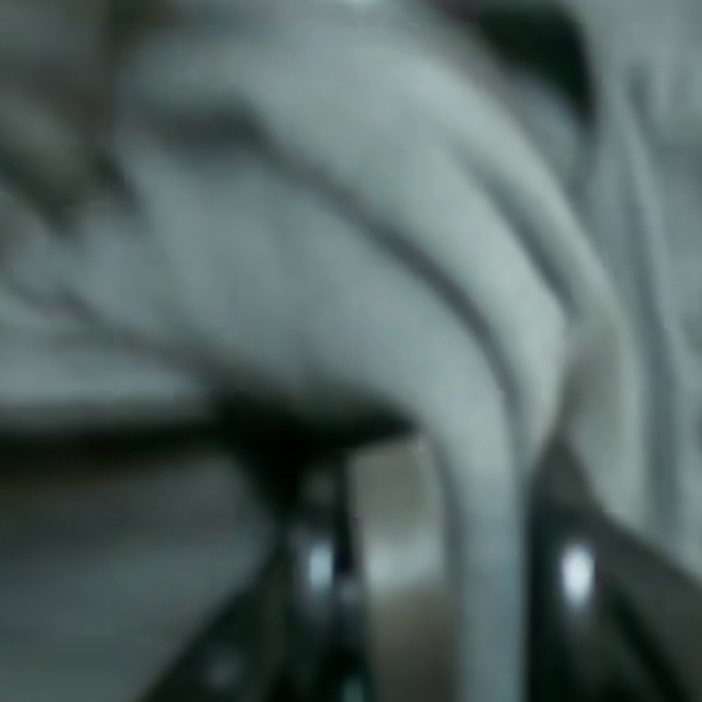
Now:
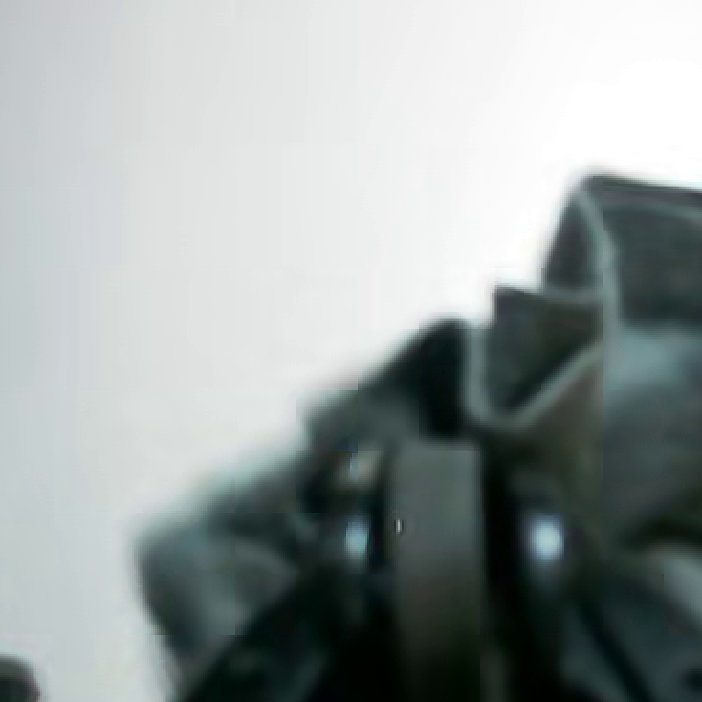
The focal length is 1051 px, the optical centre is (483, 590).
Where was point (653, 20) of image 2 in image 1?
out of view
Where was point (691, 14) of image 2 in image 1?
out of view
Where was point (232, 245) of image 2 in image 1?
out of view
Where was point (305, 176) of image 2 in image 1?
out of view
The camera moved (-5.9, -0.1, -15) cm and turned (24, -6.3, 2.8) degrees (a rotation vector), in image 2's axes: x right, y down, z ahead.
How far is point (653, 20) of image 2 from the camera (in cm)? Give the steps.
In image 1: out of view, so can't triangulate
Estimated depth ≈ 37.0 cm
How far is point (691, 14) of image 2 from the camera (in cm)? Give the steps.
In image 1: out of view, so can't triangulate
Estimated depth ≈ 37.0 cm
